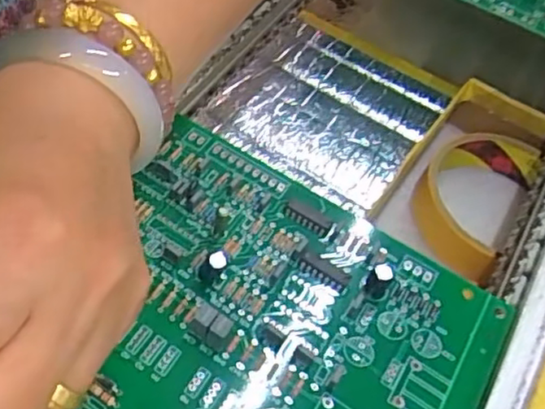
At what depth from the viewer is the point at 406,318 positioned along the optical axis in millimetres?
247

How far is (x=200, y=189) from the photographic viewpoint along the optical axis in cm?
26.2

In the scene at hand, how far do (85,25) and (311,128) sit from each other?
0.245 meters

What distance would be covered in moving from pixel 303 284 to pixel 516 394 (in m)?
0.077

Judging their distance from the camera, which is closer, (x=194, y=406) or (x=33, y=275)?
(x=33, y=275)

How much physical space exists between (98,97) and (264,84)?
0.857ft

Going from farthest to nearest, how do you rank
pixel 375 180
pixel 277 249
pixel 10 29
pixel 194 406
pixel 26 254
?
1. pixel 375 180
2. pixel 10 29
3. pixel 277 249
4. pixel 194 406
5. pixel 26 254

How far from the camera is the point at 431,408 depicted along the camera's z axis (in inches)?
9.07

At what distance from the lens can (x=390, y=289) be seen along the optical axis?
9.94 inches

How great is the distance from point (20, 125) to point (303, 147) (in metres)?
0.275

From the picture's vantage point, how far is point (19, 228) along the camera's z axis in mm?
131

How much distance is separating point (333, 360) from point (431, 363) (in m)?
0.036

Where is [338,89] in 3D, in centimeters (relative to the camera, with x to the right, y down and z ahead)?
(4.4, -8.0, 45.2)

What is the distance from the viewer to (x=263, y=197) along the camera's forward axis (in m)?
0.266

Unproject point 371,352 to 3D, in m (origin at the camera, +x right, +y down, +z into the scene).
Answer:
(0.033, 0.051, 0.237)

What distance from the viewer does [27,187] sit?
0.138 meters

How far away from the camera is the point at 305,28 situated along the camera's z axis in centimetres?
48.0

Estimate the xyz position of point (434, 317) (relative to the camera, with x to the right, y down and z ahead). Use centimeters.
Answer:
(5.7, 4.0, 24.9)

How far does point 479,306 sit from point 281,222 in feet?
0.259

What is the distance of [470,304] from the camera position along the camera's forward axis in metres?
0.257

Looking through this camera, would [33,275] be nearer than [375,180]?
Yes

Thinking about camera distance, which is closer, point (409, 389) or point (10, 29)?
point (409, 389)

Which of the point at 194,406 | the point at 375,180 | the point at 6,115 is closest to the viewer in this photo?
the point at 6,115
